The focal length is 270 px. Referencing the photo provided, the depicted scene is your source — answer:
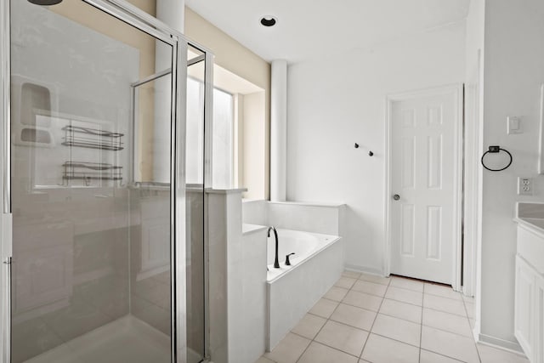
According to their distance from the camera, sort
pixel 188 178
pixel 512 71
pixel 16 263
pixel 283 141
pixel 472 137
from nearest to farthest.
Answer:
pixel 16 263 → pixel 188 178 → pixel 512 71 → pixel 472 137 → pixel 283 141

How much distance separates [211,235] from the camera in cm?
155

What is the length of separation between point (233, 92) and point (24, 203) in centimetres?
315

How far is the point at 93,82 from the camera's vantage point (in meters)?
1.10

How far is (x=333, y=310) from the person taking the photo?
2.33 metres

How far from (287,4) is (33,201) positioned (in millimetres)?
2463

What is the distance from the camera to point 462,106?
271cm

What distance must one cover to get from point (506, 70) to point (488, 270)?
1335 millimetres

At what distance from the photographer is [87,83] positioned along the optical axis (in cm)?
109

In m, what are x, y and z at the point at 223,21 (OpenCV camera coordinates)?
(-0.49, -1.61, 2.77)

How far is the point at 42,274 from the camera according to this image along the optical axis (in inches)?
39.6

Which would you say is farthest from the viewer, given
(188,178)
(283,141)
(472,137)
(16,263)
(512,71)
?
(283,141)

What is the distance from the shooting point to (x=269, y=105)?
12.4 ft

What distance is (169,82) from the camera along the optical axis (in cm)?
137

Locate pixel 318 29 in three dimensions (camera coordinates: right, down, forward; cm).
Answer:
(48, -159, 286)

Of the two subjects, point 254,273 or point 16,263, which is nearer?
point 16,263

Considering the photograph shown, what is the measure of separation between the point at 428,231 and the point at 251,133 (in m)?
2.48

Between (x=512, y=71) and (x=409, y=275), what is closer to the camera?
(x=512, y=71)

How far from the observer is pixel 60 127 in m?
1.01

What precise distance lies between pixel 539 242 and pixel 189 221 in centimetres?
181

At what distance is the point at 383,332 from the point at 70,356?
1.90m

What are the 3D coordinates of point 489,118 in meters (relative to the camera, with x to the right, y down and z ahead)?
(1.47, -0.42, 1.85)

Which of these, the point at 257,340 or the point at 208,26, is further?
the point at 208,26
